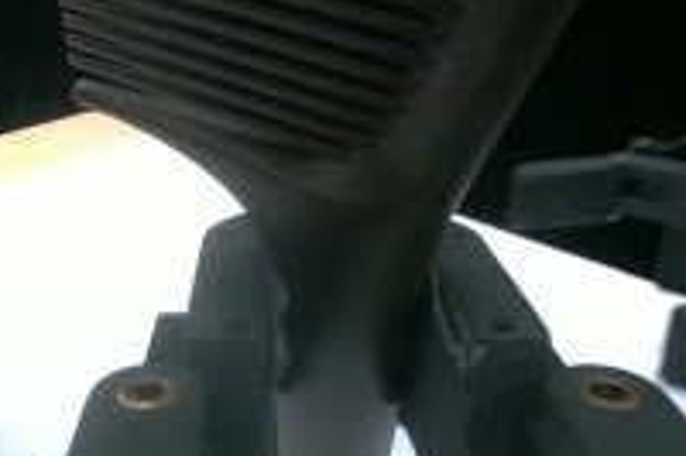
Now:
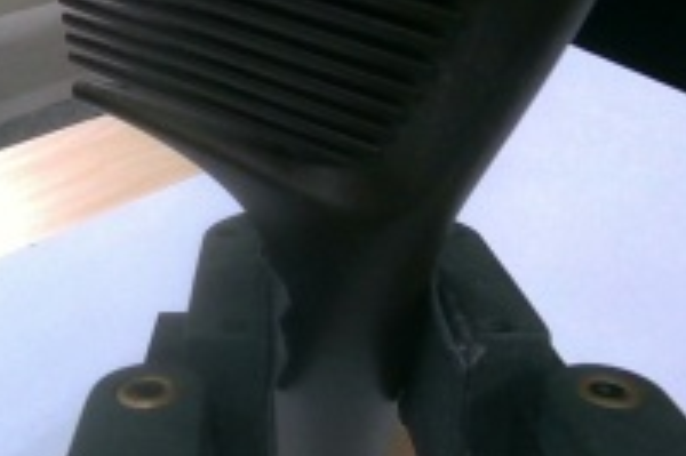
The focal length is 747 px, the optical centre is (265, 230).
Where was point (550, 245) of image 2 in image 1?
[147, 271]
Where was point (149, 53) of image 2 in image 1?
on the gripper
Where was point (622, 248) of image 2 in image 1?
hidden
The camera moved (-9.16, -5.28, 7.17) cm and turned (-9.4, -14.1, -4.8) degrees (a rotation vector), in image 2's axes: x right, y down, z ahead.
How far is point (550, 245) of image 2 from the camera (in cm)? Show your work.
In image 1: (147, 271)
Lens distortion: small
Without the rotation = (147, 271) rotated by (9.4, 14.1, 4.8) degrees = (334, 145)
Parallax in x = 334 - 550 = -216 px
Pixels from centre = 334 - 265 = 69 px
Depth = (focal length * move right - pixels from centre * move ahead) / parallax = (747 * (-9.16) - 69 * 7.17) / (-216) = (-6842.52 - 494.73) / (-216) = -7337.25 / (-216) = 34.0 cm
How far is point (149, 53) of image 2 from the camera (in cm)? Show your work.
In image 1: it moves with the camera, so can't triangulate
Depth: about 8.2 cm
